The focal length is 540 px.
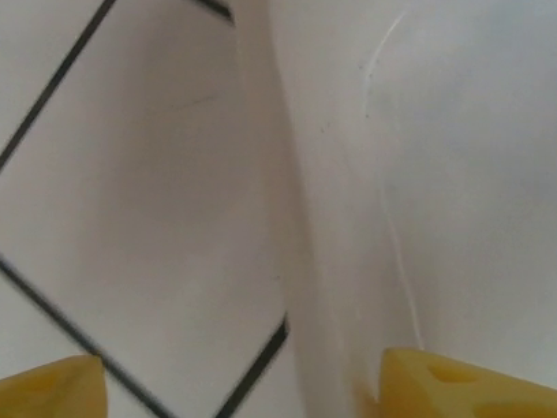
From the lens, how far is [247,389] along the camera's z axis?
0.458 ft

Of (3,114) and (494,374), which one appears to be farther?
(3,114)

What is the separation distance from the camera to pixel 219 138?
0.486 ft

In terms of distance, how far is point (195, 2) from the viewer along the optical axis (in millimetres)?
154

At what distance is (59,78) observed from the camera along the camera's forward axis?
16.0cm

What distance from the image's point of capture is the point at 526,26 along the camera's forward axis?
13.7 cm

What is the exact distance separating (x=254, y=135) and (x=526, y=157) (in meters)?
0.067

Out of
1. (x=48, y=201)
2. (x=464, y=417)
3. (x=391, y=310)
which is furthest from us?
(x=48, y=201)

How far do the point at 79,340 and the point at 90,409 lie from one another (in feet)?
0.233

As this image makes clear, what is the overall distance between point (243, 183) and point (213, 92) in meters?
0.028

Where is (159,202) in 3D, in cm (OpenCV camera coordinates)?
(-3.4, -0.2, 14.9)

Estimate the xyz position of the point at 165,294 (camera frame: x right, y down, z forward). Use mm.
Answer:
(-31, 23, 146)

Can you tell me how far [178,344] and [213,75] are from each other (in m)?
0.075

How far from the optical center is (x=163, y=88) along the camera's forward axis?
0.501 ft

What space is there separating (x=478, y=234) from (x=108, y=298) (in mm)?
98

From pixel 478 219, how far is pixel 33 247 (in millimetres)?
123

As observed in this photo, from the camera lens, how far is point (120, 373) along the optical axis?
0.479ft

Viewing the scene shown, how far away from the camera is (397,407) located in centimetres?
8.7

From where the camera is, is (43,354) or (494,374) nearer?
(494,374)

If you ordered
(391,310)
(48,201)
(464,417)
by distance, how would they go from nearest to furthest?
(464,417)
(391,310)
(48,201)

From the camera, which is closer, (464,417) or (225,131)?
(464,417)

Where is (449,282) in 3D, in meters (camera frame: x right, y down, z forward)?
(0.041, 0.017, 0.134)

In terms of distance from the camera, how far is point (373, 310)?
130 millimetres
